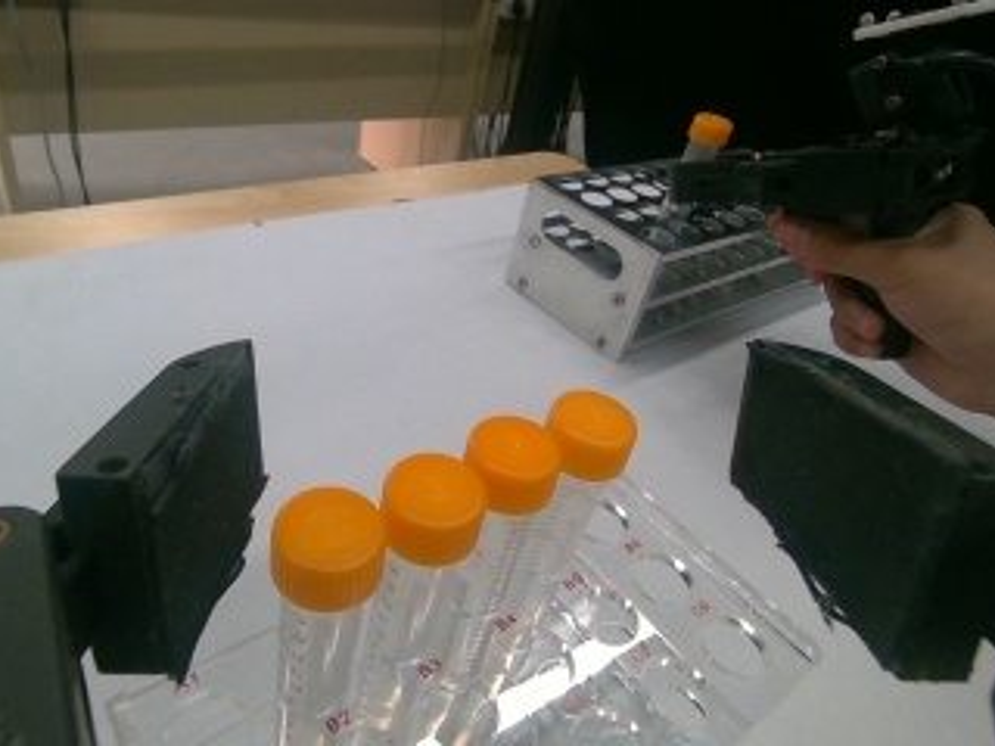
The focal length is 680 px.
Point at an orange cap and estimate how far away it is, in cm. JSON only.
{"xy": [324, 564], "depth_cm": 11.5}
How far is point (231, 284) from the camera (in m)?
0.402
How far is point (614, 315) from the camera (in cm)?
38.7
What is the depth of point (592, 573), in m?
0.186
